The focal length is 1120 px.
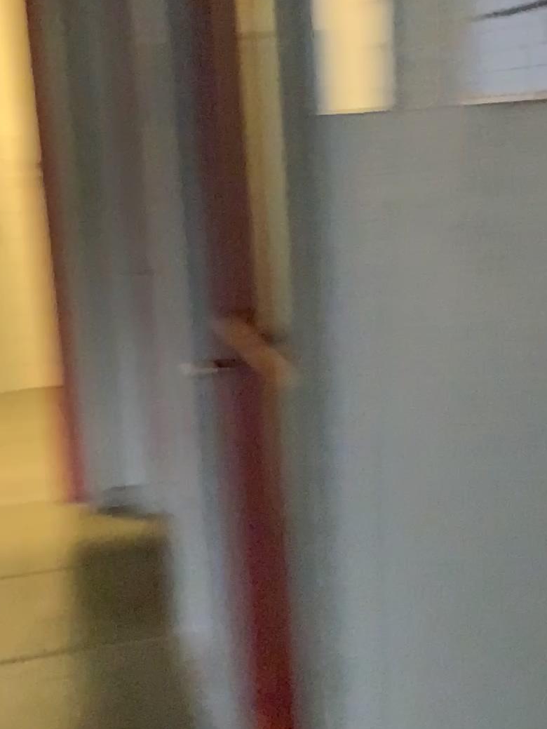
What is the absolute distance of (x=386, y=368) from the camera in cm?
96

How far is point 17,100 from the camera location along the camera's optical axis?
4399 millimetres

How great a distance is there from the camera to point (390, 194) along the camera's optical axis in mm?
908

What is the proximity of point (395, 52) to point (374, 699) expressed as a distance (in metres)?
0.60

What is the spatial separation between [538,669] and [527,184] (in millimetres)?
314

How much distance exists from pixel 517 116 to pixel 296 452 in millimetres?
629

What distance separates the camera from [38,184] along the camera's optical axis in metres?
4.42

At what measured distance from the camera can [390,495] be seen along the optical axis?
0.97 meters

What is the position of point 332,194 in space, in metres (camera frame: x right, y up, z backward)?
(0.06, 0.16, -1.05)

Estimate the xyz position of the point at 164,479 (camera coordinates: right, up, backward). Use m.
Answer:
(-0.26, -0.28, -2.73)

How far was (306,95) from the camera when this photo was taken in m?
1.08

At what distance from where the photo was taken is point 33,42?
170 inches

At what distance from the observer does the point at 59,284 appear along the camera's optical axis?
4.45m

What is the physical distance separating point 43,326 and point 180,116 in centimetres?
262

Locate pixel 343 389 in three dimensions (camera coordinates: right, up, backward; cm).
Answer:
(7, -2, -107)

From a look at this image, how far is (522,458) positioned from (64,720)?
2.46 m

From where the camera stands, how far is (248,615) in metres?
1.57
